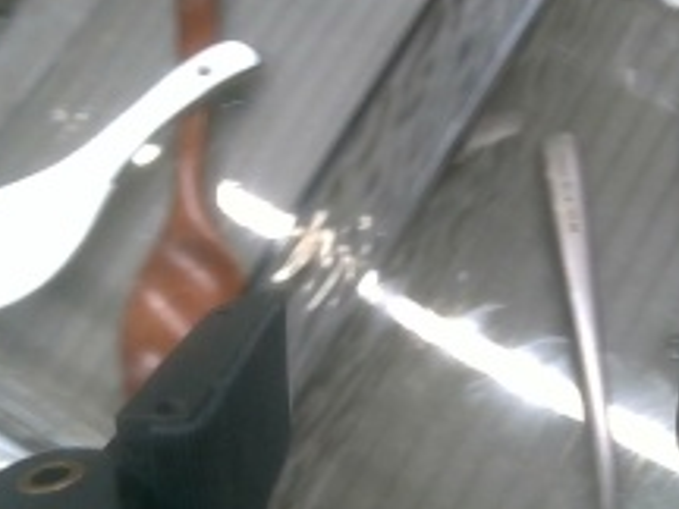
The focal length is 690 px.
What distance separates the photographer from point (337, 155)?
16.0 cm

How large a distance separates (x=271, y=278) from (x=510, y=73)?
0.134 meters

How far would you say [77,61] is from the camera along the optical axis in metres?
0.278

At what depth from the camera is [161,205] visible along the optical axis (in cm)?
25.0

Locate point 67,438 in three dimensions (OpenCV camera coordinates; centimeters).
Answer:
(-8.6, 5.9, 22.6)

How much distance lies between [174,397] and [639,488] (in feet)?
0.552

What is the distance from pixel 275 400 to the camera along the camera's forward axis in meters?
0.093

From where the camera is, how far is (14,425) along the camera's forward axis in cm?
23.3

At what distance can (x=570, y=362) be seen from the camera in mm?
208

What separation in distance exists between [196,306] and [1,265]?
68 millimetres

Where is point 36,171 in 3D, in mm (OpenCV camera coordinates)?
(-108, -30, 263)

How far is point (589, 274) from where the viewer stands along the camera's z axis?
21.5 centimetres

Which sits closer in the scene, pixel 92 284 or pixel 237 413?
pixel 237 413

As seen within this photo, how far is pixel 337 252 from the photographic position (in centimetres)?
18.5

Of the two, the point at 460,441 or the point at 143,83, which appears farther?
the point at 143,83

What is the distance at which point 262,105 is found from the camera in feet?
0.848

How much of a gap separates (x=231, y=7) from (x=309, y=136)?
66mm

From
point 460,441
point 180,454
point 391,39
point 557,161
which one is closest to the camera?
point 180,454

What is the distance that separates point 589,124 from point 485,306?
0.252 ft

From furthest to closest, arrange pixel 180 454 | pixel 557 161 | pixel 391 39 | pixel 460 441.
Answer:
pixel 391 39 > pixel 557 161 > pixel 460 441 > pixel 180 454

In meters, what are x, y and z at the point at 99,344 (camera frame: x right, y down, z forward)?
(-0.079, 0.030, 0.237)

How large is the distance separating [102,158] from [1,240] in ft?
0.134
